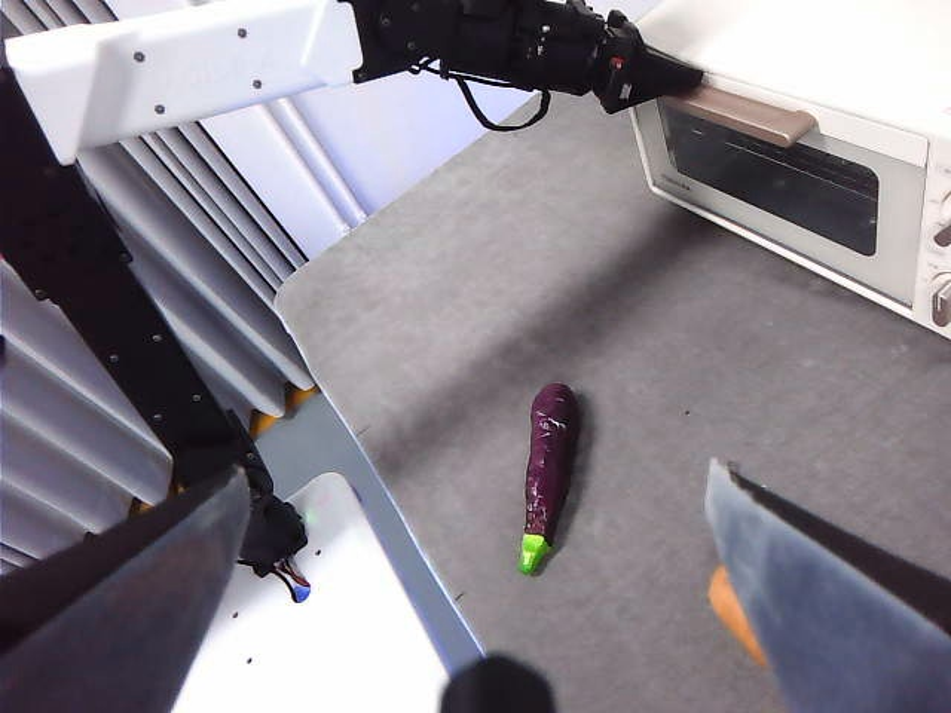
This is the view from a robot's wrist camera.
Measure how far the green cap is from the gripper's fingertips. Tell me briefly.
Around 2.8 cm, I'd say.

